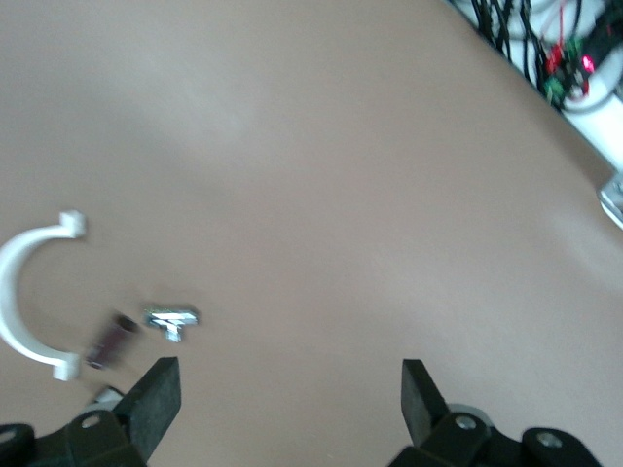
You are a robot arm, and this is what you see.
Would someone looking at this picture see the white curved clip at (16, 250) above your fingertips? Yes.
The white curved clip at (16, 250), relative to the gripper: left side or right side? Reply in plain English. In the photo, the white curved clip at (16, 250) is found to the left of the gripper.
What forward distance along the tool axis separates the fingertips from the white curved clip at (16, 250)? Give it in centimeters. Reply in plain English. The approach-axis offset between the TCP and the white curved clip at (16, 250) is 27.6 centimeters.
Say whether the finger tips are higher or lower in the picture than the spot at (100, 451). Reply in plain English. In the picture, the finger tips appear higher than the spot at (100, 451).
